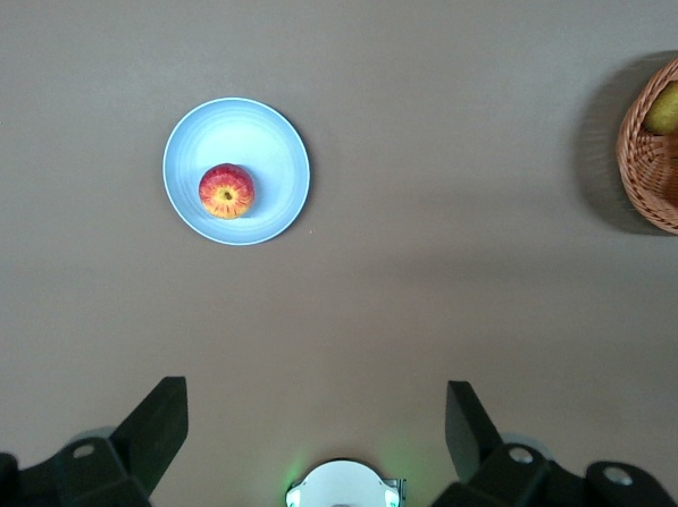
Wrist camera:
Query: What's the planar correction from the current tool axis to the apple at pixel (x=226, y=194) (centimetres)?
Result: 14.2 cm to the left, 8.5 cm up
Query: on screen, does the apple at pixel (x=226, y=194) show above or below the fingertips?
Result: above
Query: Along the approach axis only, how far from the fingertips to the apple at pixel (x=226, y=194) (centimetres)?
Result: 40.7 cm
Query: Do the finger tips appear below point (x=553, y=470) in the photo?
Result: no
